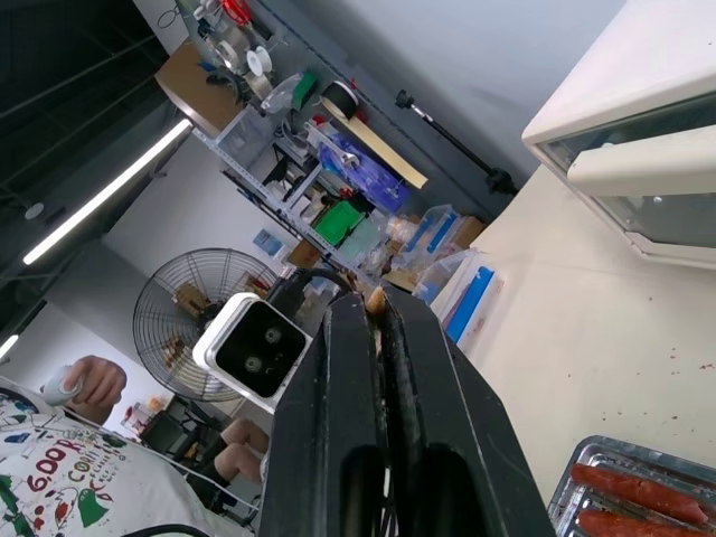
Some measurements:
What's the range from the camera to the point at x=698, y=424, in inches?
11.2 in.

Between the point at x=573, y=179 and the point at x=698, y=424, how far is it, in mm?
180 mm.

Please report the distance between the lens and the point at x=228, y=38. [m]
1.405 m.

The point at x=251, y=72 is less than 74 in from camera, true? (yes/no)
Yes.

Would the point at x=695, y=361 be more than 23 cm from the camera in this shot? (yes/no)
Yes.

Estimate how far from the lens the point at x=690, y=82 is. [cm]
21.4 cm.

